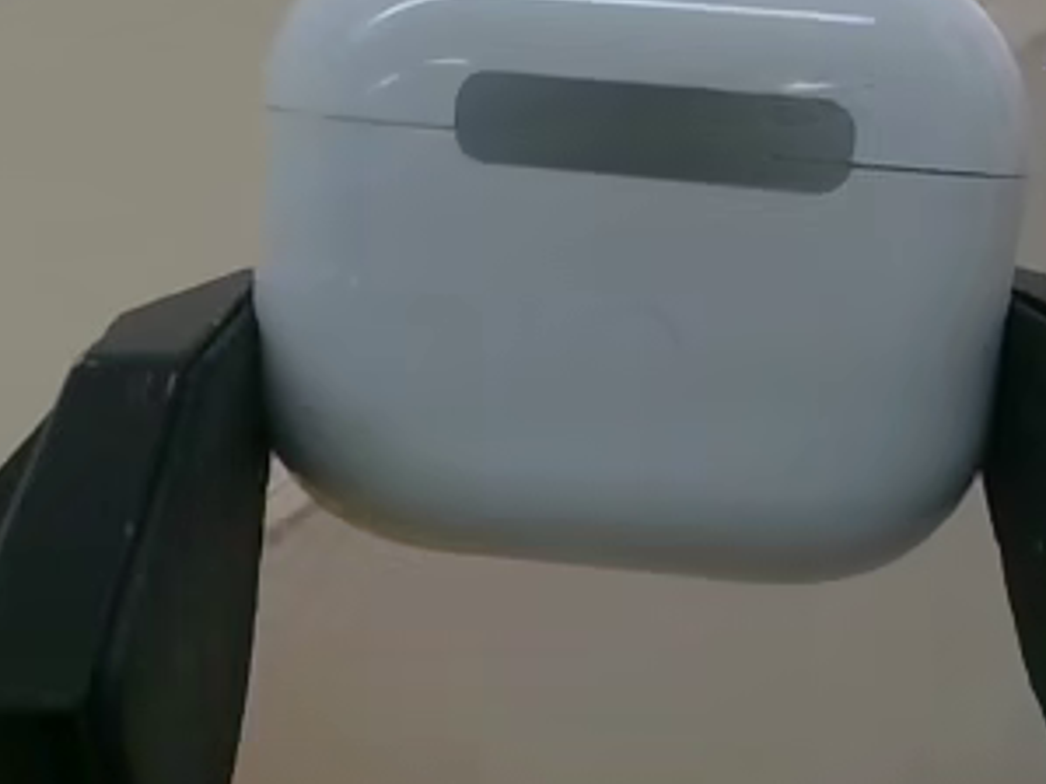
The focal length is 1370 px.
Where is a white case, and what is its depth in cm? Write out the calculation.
Pixel: (634, 274)
Edges: (268, 215), (1007, 277)
Span in pixels = √((1007 − 268)² + (277 − 215)²) = 742 px
True span ≈ 4.8 cm
Distance from the camera = focal length × true span / span in pixels = 1370 × 4.8 / 742 = 8.9 cm
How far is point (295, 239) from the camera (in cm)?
8.8
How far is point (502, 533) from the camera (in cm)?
9.1
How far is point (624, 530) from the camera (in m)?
0.090
